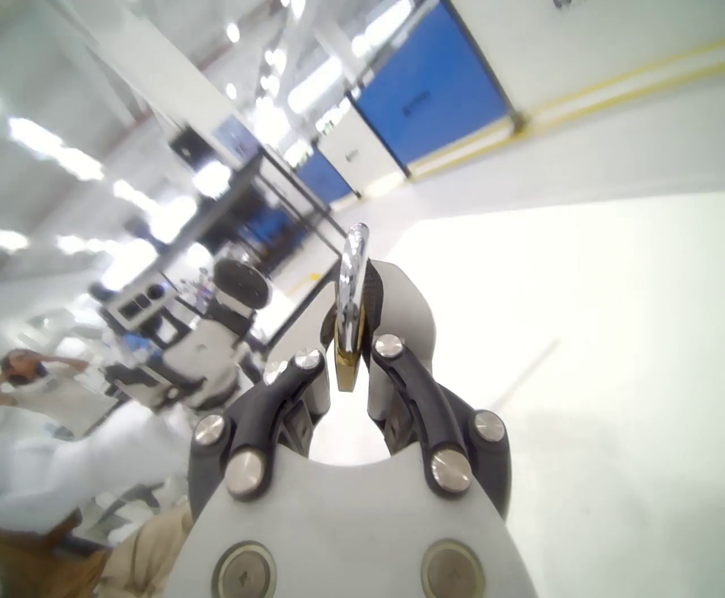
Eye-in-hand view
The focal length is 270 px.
Along the optical axis, point 184,38 lies beyond point 412,83 by 0.97m.
Of point 107,176 and point 550,85, the camera is farther from point 107,176.
Point 537,325 lies at roughly 0.29m from the camera.
The distance between the lens and point 257,39 is 3.57m.
A straight line from point 550,85 to point 412,83 would be 1.09m long.
Seen from the camera, point 119,93 lies at a depth of 3.46m.
The segment joining point 537,325 and point 107,176 has a length of 5.61m.
